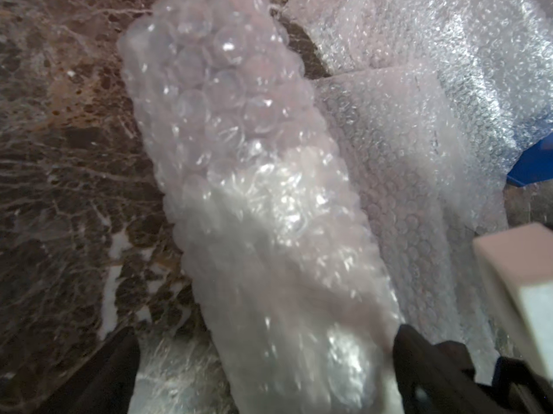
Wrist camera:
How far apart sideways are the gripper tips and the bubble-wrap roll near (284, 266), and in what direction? 0.7 cm to the right
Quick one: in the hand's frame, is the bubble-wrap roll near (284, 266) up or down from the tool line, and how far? 1.8 cm up
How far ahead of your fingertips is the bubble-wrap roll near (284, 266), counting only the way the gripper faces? ~1.2 cm
